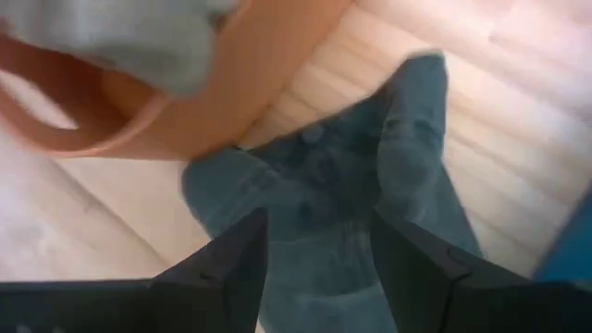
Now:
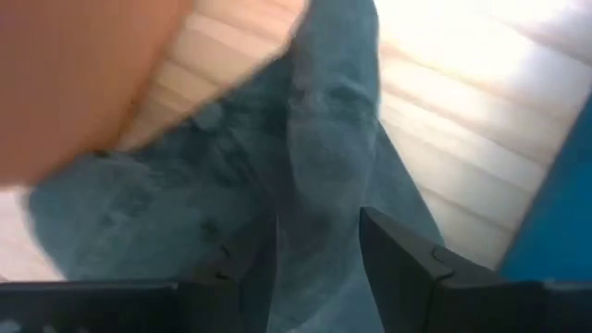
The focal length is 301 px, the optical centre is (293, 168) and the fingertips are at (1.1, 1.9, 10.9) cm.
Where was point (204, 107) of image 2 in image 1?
[310, 127]
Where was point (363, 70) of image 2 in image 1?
[435, 113]
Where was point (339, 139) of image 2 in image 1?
[419, 154]
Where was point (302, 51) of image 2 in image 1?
[398, 94]
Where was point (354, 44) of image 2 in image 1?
[432, 96]
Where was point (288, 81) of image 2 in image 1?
[374, 116]
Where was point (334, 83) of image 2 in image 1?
[419, 118]
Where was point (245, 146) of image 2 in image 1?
[334, 158]
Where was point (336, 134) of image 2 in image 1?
[418, 149]
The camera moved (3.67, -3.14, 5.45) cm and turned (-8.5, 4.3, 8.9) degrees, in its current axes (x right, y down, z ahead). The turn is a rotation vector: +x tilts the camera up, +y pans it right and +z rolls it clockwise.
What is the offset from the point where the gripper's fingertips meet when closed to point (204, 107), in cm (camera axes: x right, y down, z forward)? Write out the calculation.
Same point in image 1: (310, 127)
Lens distortion: small
Corrected for the turn = (310, 127) rotated by (8.5, -4.3, -8.9) degrees = (277, 80)
Parallax in x = 277 - 204 = 73 px
Pixels from centre = 277 - 293 = -16 px
Depth = (focal length · move right - pixels from centre · move ahead) / parallax = (301 · 3.67 - (-16) · 5.45) / 73 = (1104.67 - (-87.2)) / 73 = 1191.87 / 73 = 16.3 cm
Right of the camera = (x - centre x) · depth / focal length = (204 - 293) · 16.3 / 301 = -4.8 cm
Down from the camera = (y - centre y) · depth / focal length = (107 - 168) · 16.3 / 301 = -3.3 cm
From the fingertips = (right, down, depth) - fingertips = (-4.8, -3.3, 16.3) - (1.1, 1.9, 10.9) = (-5.9, -5.2, 5.4) cm
If I closed now, would that point be between the fingertips? no
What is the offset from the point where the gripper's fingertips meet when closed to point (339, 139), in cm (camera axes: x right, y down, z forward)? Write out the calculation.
Same point in image 1: (419, 154)
Lens distortion: small
Corrected for the turn = (419, 154) rotated by (8.5, -4.3, -8.9) degrees = (389, 92)
Parallax in x = 389 - 339 = 50 px
Pixels from centre = 389 - 293 = 96 px
Depth = (focal length · move right - pixels from centre · move ahead) / parallax = (301 · 3.67 - 96 · 5.45) / 50 = (1104.67 - 523.2) / 50 = 581.47 / 50 = 11.6 cm
Right of the camera = (x - centre x) · depth / focal length = (339 - 293) · 11.6 / 301 = 1.8 cm
Down from the camera = (y - centre y) · depth / focal length = (139 - 168) · 11.6 / 301 = -1.1 cm
From the fingertips = (right, down, depth) - fingertips = (1.8, -1.1, 11.6) - (1.1, 1.9, 10.9) = (0.7, -3.0, 0.7) cm
If I closed now, would that point be between the fingertips? no
